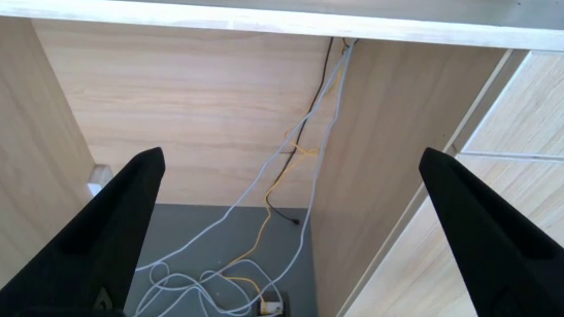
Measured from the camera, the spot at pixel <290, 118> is 41.4 inches away.
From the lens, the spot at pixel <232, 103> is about 39.8 inches away.
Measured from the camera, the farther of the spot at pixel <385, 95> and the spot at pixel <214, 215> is the spot at pixel <214, 215>.
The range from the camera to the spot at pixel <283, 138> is 43.6 inches.
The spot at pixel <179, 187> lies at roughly 50.3 inches from the camera.
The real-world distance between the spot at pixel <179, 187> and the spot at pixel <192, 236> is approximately 7.3 inches.
